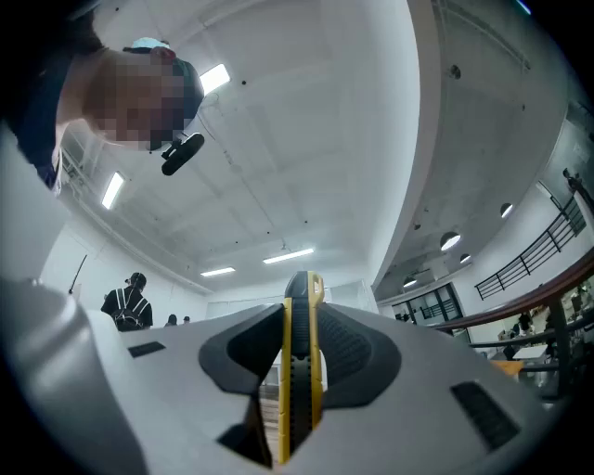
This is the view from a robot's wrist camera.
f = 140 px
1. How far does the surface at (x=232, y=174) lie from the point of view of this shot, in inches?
Estimated at 100 in.
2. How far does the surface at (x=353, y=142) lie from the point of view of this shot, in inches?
Estimated at 79 in.
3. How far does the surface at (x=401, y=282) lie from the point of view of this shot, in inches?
Estimated at 200 in.
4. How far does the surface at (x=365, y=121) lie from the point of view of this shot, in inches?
Estimated at 54 in.
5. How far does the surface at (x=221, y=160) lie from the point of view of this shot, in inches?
Estimated at 89 in.
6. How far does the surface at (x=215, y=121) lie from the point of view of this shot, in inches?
Estimated at 68 in.
